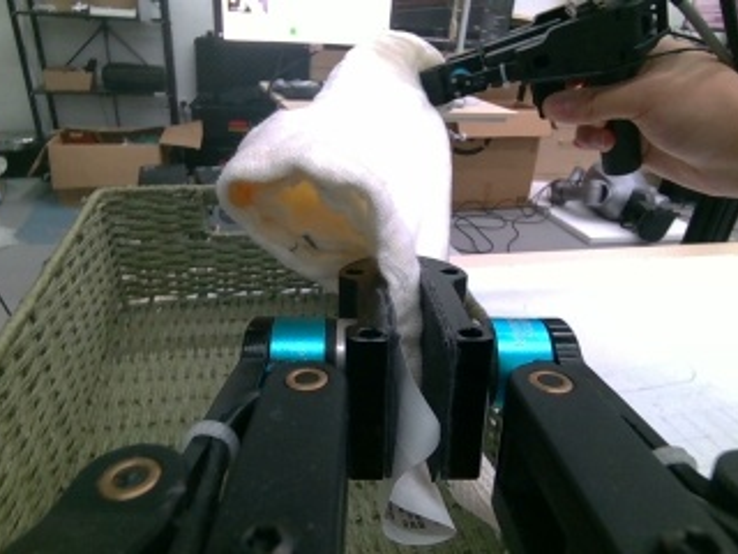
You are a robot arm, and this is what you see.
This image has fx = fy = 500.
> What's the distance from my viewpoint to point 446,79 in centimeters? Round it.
33 centimetres
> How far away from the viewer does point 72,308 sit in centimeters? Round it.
32 centimetres
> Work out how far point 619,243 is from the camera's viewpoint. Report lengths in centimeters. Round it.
243 centimetres
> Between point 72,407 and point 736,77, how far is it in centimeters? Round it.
43 centimetres
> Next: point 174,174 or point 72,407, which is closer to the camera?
point 72,407
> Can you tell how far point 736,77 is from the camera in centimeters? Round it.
27 centimetres
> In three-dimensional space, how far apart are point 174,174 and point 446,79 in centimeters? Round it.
164 centimetres
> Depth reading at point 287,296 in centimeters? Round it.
51 centimetres
